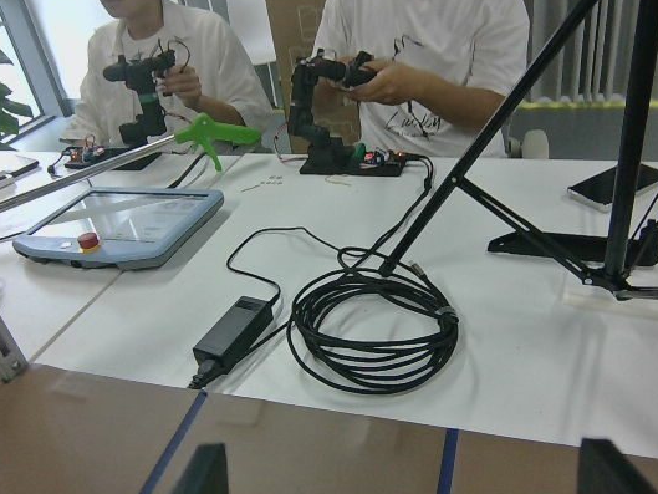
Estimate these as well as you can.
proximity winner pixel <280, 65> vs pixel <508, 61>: Pixel <508, 61>.
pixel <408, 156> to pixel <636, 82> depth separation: 21.4 inches.
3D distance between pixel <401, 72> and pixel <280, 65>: 56.5 inches.
